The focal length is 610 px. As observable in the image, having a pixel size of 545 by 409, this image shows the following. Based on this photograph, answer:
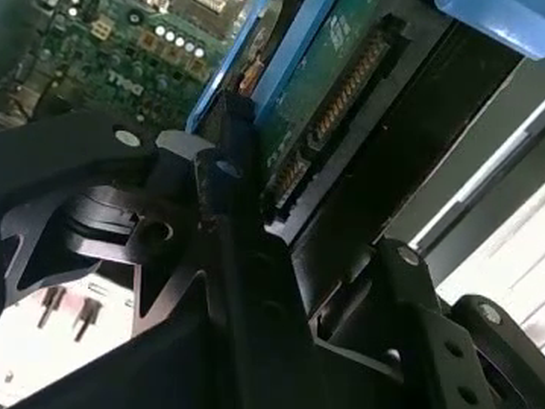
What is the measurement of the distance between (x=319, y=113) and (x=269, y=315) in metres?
0.05

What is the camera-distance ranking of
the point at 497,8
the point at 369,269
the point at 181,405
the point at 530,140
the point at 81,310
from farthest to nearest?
the point at 81,310
the point at 530,140
the point at 369,269
the point at 497,8
the point at 181,405

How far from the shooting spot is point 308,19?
5.54 inches

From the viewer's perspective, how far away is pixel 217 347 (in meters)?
0.08

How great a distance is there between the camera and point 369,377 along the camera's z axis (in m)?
0.09

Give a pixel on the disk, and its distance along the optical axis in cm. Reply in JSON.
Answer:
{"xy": [331, 87], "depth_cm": 11.9}

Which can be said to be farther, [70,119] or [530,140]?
[530,140]

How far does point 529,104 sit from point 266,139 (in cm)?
18.4

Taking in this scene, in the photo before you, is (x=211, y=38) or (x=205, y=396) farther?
(x=211, y=38)

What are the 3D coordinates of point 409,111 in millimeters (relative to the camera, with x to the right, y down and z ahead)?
(26, -18, 117)

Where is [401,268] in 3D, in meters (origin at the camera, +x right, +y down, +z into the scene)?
(0.026, 0.013, 0.124)

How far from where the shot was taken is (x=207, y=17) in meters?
0.39

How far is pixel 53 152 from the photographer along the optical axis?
0.10 metres

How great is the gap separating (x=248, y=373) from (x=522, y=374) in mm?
62

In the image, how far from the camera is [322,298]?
5.28 inches

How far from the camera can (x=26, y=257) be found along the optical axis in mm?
95

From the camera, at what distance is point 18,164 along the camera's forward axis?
8.9 cm

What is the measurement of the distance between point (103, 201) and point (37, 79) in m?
0.35
